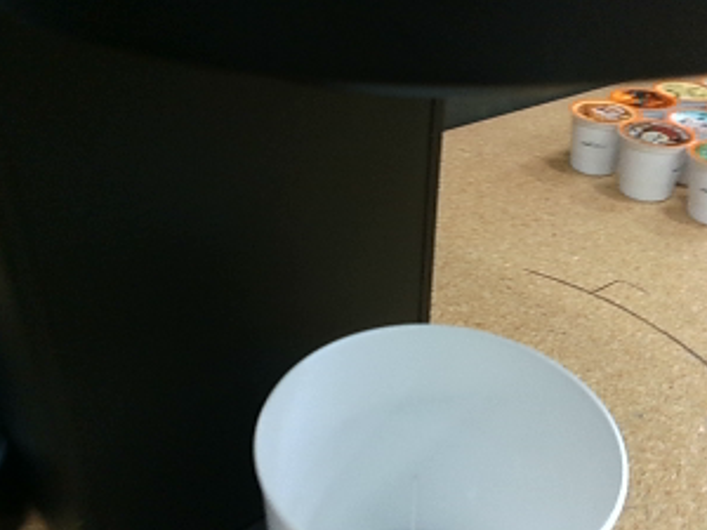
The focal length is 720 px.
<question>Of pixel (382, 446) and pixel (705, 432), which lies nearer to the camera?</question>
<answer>pixel (382, 446)</answer>
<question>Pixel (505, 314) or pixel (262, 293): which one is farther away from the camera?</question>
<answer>pixel (505, 314)</answer>
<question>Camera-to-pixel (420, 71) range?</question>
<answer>61 mm</answer>
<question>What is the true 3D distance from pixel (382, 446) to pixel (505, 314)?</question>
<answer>207 mm</answer>
